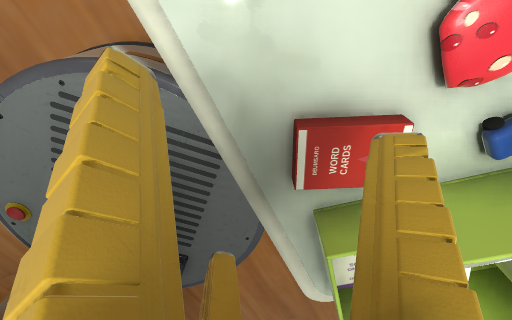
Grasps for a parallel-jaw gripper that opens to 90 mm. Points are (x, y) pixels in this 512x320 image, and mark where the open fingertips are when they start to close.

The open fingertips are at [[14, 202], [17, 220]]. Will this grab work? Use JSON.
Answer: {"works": true}

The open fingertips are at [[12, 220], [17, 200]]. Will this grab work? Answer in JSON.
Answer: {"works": true}

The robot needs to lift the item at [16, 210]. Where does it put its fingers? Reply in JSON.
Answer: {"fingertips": [[10, 221], [25, 201]]}

